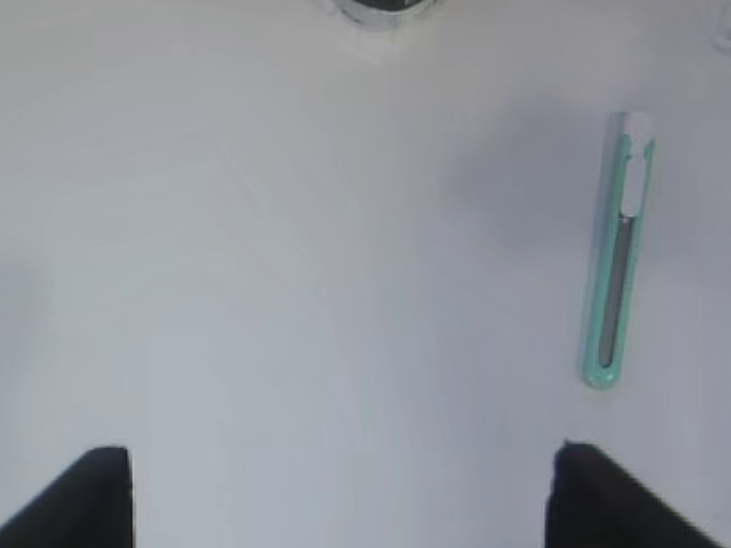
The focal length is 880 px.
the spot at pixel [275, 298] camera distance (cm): 40
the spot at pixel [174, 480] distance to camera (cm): 39
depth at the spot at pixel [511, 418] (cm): 40
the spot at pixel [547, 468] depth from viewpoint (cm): 40
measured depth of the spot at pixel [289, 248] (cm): 41
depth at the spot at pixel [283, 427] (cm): 39
